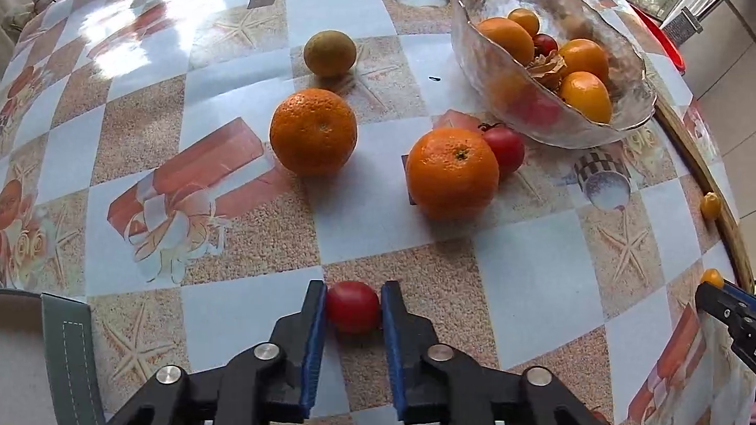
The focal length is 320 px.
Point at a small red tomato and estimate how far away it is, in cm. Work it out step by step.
Pixel: (352, 306)
Opposite edges: (353, 281), (353, 333)
Size in pixels = 333 - 281 = 52 px
Physical size ≈ 2.0 cm
Distance from the camera = focal length · physical size / size in pixels = 320 · 2.0 / 52 = 12.3 cm
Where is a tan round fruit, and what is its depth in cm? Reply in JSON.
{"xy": [329, 54], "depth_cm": 14.9}
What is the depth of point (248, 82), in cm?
16.5
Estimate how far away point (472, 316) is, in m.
0.125
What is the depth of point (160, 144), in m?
0.153
